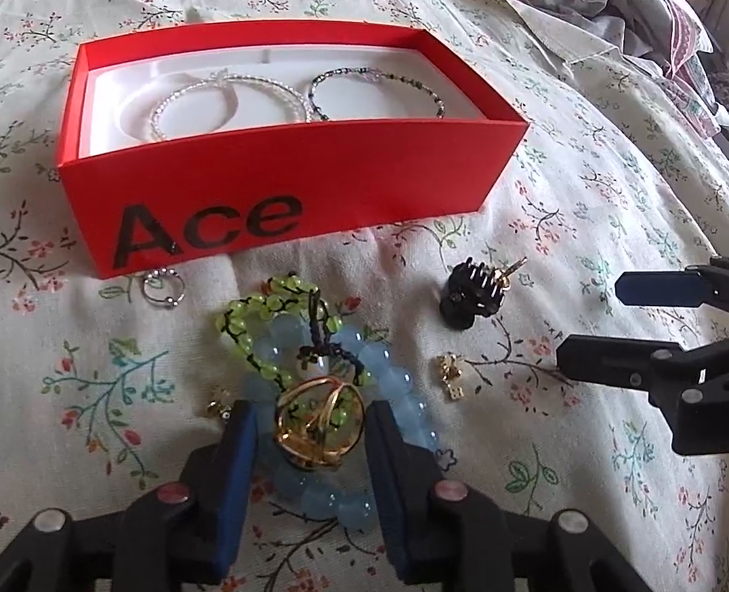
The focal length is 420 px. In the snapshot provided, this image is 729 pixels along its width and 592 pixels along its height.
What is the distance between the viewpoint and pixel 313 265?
0.523ft

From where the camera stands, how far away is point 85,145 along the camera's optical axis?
4.33 inches

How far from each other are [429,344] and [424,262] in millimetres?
35

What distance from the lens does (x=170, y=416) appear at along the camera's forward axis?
11.4 centimetres

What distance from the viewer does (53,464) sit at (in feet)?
0.30

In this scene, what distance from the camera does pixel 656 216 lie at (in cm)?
29.9

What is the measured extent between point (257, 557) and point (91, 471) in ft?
0.18

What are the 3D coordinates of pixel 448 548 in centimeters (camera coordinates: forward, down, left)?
(6.6, 4.6, -1.7)

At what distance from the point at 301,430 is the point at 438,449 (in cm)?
4.7

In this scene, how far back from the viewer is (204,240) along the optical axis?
5.55 inches

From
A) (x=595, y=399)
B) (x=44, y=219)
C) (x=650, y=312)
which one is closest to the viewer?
(x=44, y=219)

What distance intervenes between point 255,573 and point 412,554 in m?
0.06

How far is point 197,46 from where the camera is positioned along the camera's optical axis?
154 mm

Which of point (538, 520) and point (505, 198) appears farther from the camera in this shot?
point (505, 198)

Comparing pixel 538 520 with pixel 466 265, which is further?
pixel 466 265

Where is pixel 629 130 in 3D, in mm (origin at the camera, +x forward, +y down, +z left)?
(418, -206, -339)

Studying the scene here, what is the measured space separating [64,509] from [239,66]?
0.19 meters

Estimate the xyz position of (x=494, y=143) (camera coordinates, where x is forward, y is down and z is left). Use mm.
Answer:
(160, -63, -56)

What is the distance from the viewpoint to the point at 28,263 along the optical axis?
0.393 feet

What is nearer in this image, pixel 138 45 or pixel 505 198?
pixel 138 45

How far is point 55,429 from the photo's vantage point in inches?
3.82

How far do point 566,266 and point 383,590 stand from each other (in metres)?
0.18

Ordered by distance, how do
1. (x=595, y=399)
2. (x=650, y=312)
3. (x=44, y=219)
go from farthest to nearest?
1. (x=650, y=312)
2. (x=595, y=399)
3. (x=44, y=219)
